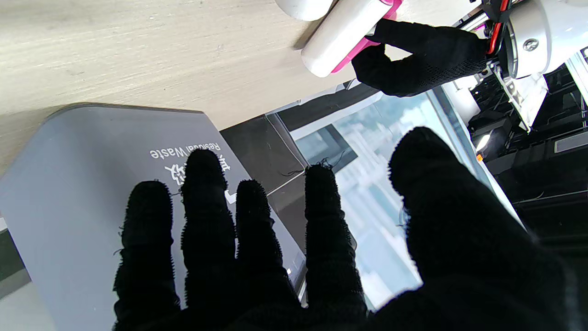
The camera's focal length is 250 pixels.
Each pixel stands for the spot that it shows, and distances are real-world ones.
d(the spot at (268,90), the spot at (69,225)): 304 mm
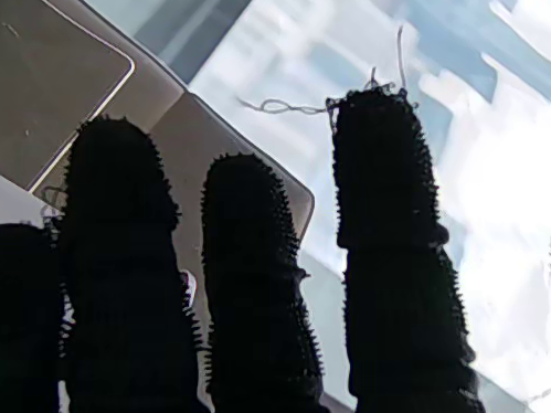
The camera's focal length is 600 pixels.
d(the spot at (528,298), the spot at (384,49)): 367 mm
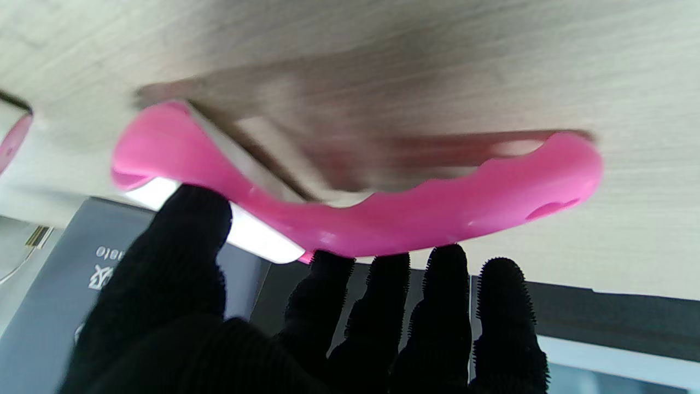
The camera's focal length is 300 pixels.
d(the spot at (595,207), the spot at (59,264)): 424 mm
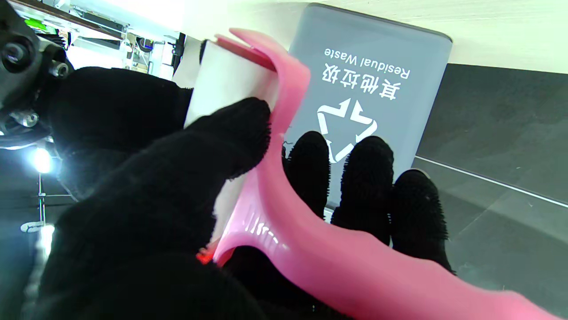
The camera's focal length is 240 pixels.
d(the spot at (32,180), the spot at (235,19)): 5076 mm
